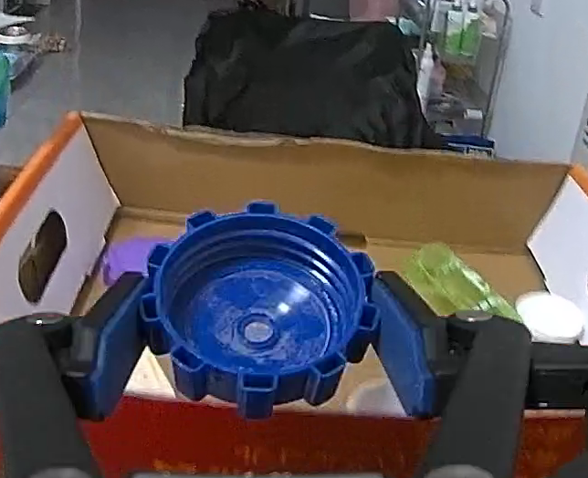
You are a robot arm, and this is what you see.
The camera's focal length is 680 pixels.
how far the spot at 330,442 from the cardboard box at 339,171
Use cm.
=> 22.5 centimetres
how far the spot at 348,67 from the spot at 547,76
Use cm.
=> 55.1 centimetres
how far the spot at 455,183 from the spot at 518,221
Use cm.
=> 5.5 centimetres
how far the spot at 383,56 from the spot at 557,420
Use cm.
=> 128.0 centimetres
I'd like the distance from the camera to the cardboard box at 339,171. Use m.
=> 0.422 metres
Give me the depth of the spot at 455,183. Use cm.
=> 42.8 centimetres
